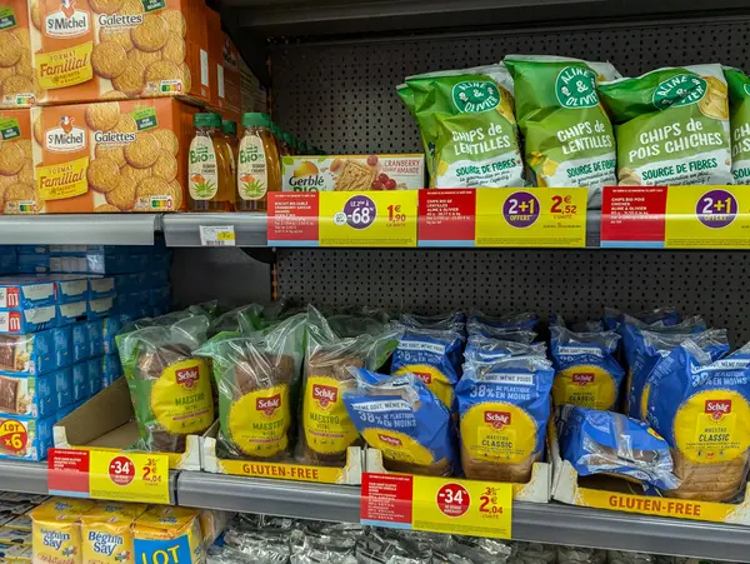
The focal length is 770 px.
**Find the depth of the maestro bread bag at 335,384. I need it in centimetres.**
102.8 centimetres

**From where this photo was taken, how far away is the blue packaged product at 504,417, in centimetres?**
95.6 centimetres

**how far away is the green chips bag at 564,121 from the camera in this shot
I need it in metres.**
0.987 metres

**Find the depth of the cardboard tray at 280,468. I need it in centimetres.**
103.4 centimetres

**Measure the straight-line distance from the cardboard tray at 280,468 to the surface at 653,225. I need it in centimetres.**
56.8 centimetres

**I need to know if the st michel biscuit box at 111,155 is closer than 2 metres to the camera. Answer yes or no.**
yes

